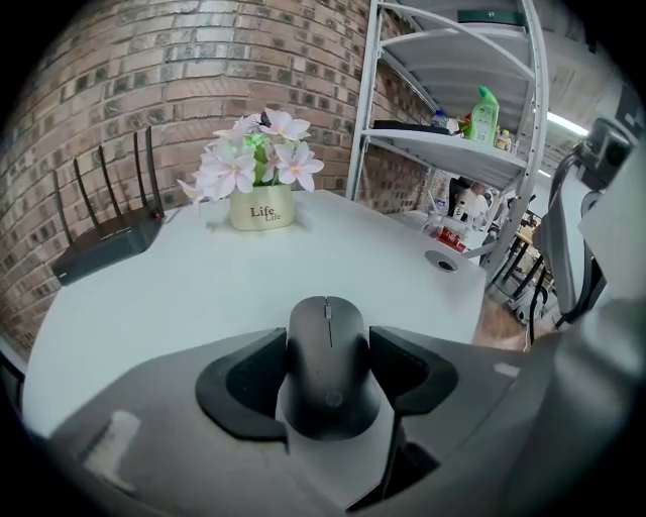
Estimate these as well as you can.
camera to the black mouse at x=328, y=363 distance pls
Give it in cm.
7.8 cm
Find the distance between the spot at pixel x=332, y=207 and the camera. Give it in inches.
16.1 in
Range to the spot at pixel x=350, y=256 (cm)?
22.3 cm
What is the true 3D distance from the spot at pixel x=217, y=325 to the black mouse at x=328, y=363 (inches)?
4.1 in
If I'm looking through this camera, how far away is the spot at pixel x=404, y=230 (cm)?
33.4 cm
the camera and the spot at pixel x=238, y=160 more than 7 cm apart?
yep
